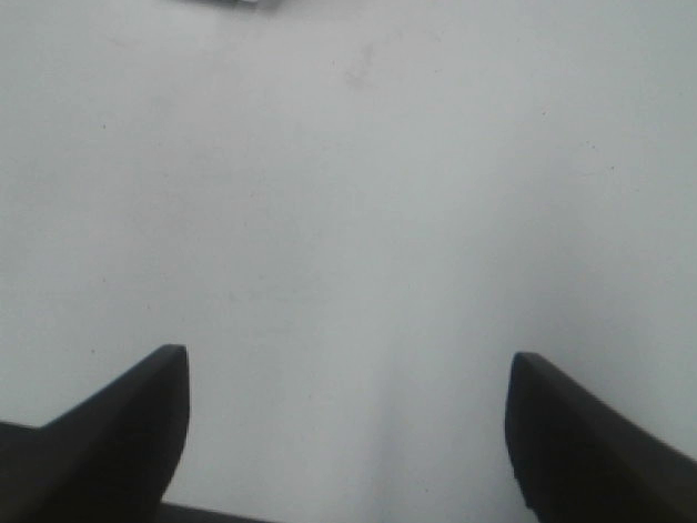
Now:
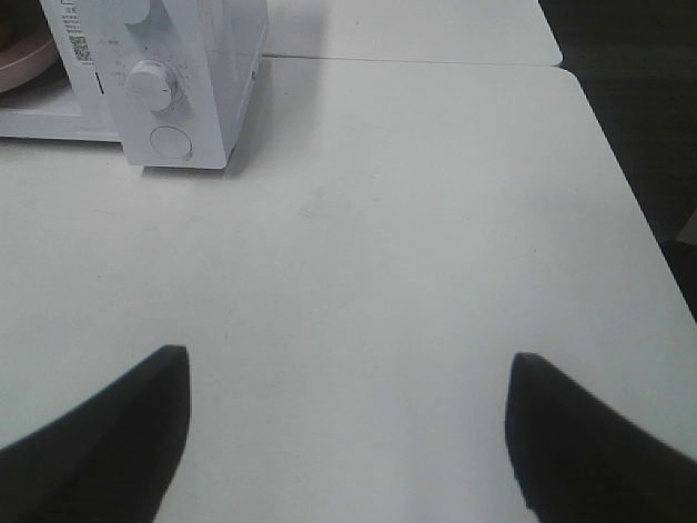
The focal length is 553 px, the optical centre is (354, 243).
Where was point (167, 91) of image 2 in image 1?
out of view
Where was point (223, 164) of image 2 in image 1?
out of view
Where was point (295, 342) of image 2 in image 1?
[322, 243]
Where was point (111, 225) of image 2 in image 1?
[118, 59]
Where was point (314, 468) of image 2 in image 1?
[328, 388]
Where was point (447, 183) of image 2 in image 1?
[527, 62]
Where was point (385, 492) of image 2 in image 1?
[399, 426]
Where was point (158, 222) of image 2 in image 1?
[173, 63]
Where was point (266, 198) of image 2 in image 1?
[305, 49]
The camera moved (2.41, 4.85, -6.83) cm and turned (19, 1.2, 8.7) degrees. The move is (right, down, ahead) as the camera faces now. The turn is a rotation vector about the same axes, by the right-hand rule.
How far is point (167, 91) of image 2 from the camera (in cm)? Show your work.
Same point in image 1: out of view, so can't triangulate
Estimated depth ≈ 44.9 cm
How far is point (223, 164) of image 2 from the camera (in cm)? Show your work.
Same point in image 1: out of view, so can't triangulate
Estimated depth ≈ 52.2 cm
